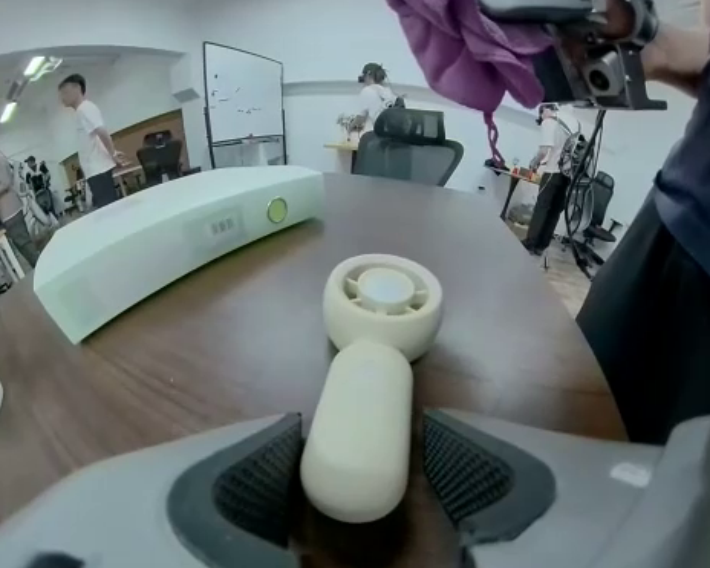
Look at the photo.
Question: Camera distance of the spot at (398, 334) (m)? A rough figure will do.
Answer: 0.12 metres

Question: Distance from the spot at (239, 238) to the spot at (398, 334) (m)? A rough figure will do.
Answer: 0.20 metres

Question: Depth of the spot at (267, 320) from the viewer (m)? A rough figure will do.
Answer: 0.16 metres

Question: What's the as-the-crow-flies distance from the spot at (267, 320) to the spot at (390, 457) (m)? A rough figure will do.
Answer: 0.13 metres

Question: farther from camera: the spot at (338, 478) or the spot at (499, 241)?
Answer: The spot at (499, 241)

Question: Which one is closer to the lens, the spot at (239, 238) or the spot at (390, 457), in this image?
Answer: The spot at (390, 457)

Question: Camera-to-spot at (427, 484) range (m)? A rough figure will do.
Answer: 0.08 metres

